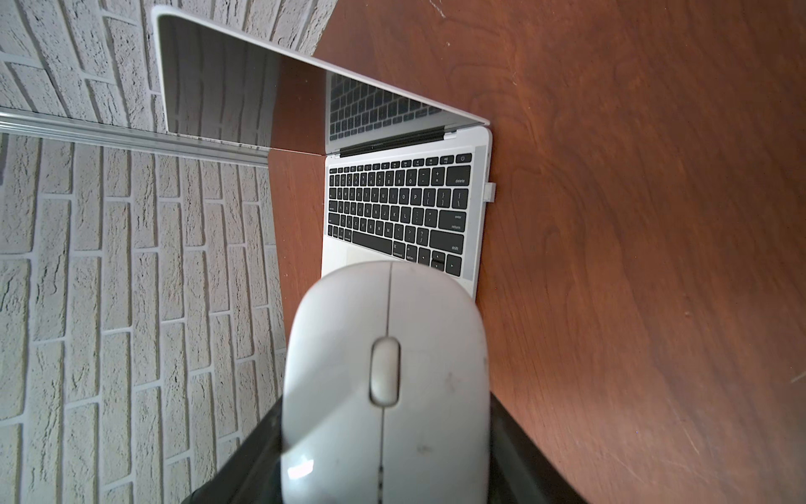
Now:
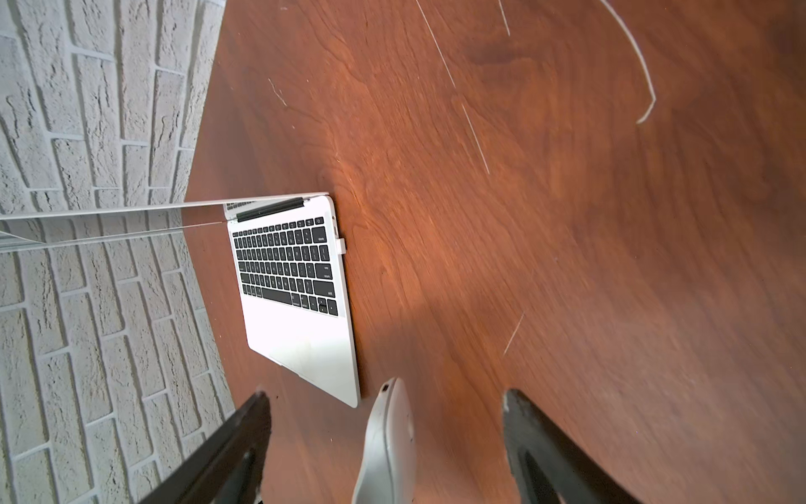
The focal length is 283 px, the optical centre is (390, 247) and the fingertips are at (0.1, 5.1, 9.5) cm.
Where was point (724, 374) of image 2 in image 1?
out of view
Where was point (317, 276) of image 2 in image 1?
[439, 226]
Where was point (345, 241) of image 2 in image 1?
[496, 187]
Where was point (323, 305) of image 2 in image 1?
[438, 261]
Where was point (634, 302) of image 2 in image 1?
out of view
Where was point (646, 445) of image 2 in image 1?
out of view
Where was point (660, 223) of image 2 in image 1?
out of view
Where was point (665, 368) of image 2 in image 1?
out of view
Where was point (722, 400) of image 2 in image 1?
out of view
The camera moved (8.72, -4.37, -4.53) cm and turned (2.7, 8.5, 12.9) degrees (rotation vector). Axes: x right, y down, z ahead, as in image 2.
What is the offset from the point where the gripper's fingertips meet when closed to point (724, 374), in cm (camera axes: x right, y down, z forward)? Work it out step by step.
In image 1: out of view, so can't triangulate
Estimated depth ≈ 12.4 cm
Right of the camera ≈ 14.7 cm
Down from the camera ≈ 5.2 cm
Offset = (right, down, depth) − fingertips = (14.7, 5.2, 12.4) − (0.1, 5.1, 9.5) = (14.6, 0.1, 2.9) cm
Between the fingers? no
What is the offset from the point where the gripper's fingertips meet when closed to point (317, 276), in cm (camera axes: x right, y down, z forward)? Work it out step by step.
In image 1: (439, 226)
Lens distortion: small
With the camera's turn undone = (439, 226) rotated by (-2.7, -8.5, -12.9) degrees = (392, 234)
Disparity in x = 392 − 317 = 75 px
Pixels from centre = 392 − 390 = 2 px
Depth = (focal length × move right − pixels from centre × move ahead) ÷ disparity = (283 × 8.72 − 2 × (-4.53)) ÷ 75 = (2467.76 − (-9.06)) ÷ 75 = 2476.82 ÷ 75 = 33.0 cm
Right of the camera ≈ -8.5 cm
Down from the camera ≈ 3.2 cm
Offset = (right, down, depth) − fingertips = (-8.5, 3.2, 33.0) − (0.1, 5.1, 9.5) = (-8.6, -1.9, 23.5) cm
Between the fingers? no
